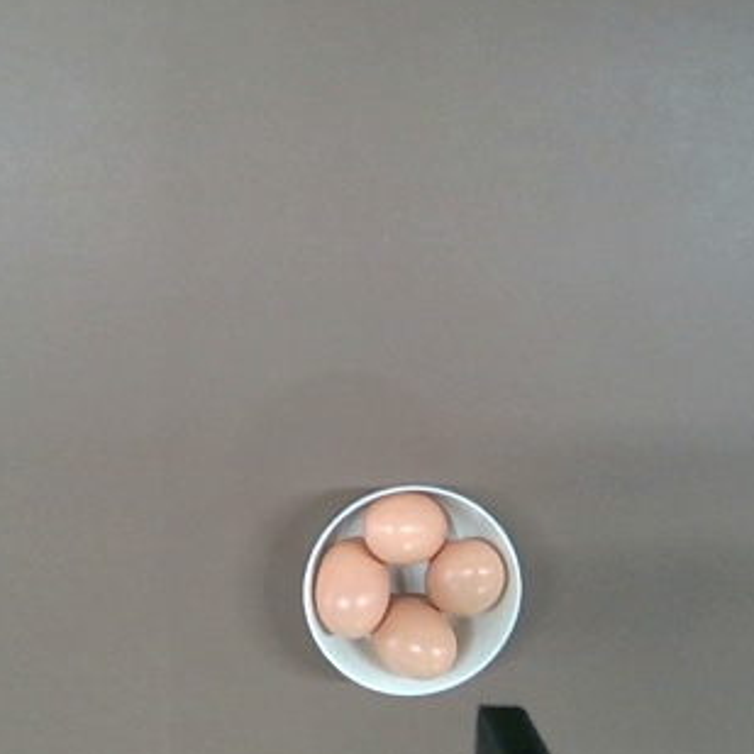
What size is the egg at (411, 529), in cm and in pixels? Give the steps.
True size ≈ 4.4 cm
Edges: (364, 529), (445, 529)
Apparent size = 445 - 364 = 81 px
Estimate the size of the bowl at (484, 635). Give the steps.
True size ≈ 12.0 cm
Edges: (335, 667), (489, 513)
Apparent size = √((489 - 335)² + (667 - 513)²) = 218 px
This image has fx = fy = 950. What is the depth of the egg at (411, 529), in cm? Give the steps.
Depth = focal length · true size / apparent size = 950 · 4.4 / 81 = 51.6 cm
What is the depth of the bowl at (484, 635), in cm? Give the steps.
Depth = focal length · true size / apparent size = 950 · 12.0 / 218 = 52.3 cm
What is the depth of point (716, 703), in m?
0.57
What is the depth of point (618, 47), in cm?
52.1
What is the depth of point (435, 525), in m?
0.51
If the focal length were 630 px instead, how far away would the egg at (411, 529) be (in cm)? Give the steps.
Depth = focal length · true size / apparent size = 630 · 4.4 / 81 = 34.2 cm
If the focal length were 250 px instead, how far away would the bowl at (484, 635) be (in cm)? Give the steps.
Depth = focal length · true size / apparent size = 250 · 12.0 / 218 = 13.8 cm
